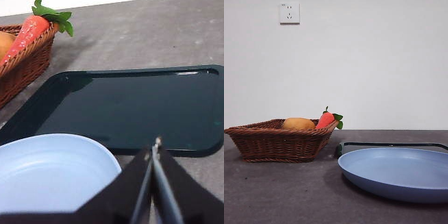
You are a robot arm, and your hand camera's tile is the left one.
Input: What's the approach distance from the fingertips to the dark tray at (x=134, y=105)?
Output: around 22.8 cm
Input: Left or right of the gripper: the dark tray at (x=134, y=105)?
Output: left
